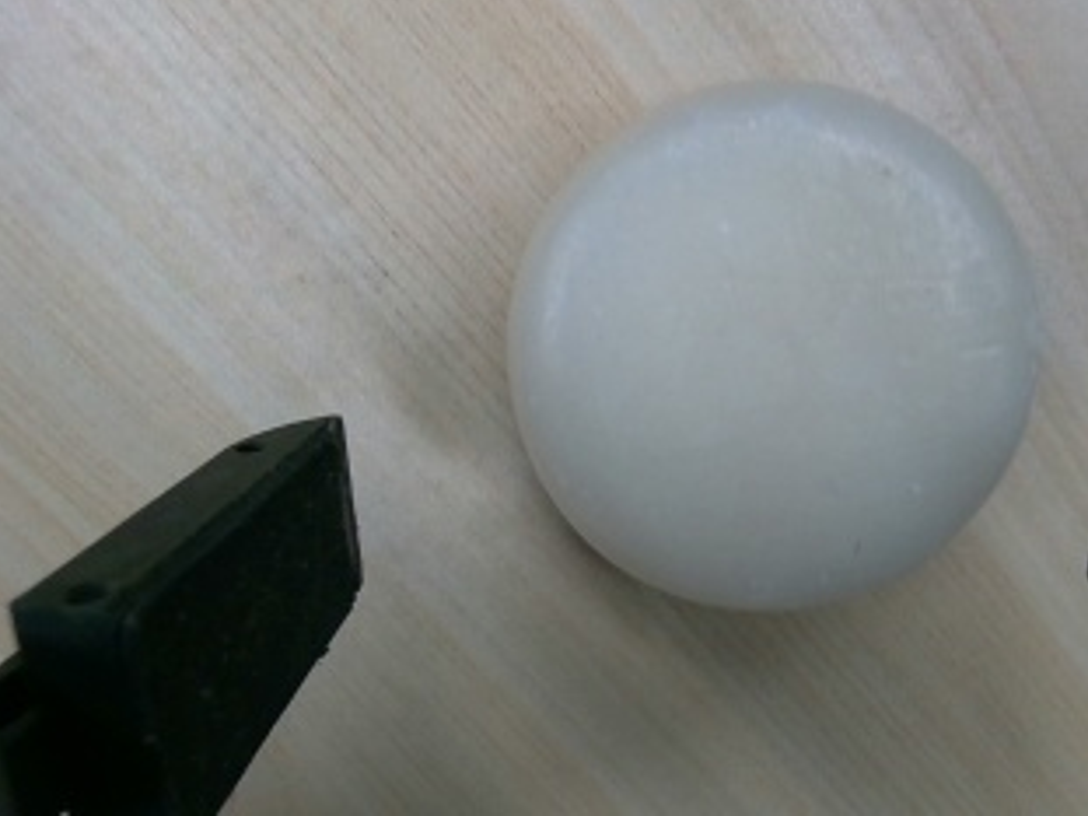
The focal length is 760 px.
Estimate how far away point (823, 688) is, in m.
0.14
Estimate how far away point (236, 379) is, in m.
0.12
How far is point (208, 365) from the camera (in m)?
0.12
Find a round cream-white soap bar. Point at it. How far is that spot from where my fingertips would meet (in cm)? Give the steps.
Where the fingertips would meet: pixel (716, 439), depth ≈ 11.2 cm
Round cream-white soap bar: pixel (774, 327), depth ≈ 9.0 cm
Forward = object depth - fingertip depth = 9.0 - 11.2 = -2.2 cm
Right of the fingertips ≈ 0.5 cm
Down from the fingertips ≈ -1.4 cm
Straight-line distance = √(forward² + right² + down²) = √((-2.2)² + 0.5² + (-1.4)²) = 2.7 cm
